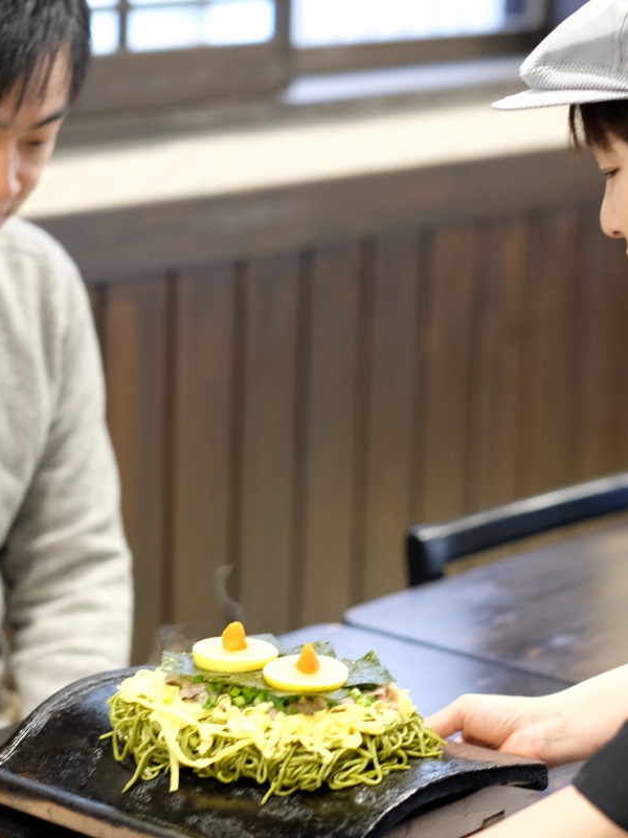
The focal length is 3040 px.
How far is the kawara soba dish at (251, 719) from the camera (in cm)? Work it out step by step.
Opposite edges: (109, 710), (445, 742)
Physical span ≈ 19.2 cm
Apparent span = √((445 - 109)² + (742 - 710)²) = 338 px
Distance = focal length × physical span / apparent span = 3040 × 19.2 / 338 = 172.7 cm
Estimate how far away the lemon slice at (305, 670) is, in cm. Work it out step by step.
Opposite edges: (262, 668), (347, 668)
Physical span ≈ 4.9 cm
Apparent span = 347 - 262 = 85 px
Distance = focal length × physical span / apparent span = 3040 × 4.9 / 85 = 175.2 cm
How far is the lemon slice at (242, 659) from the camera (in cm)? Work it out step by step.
Opposite edges: (192, 655), (278, 655)
Physical span ≈ 5.0 cm
Apparent span = 278 - 192 = 86 px
Distance = focal length × physical span / apparent span = 3040 × 5.0 / 86 = 176.7 cm
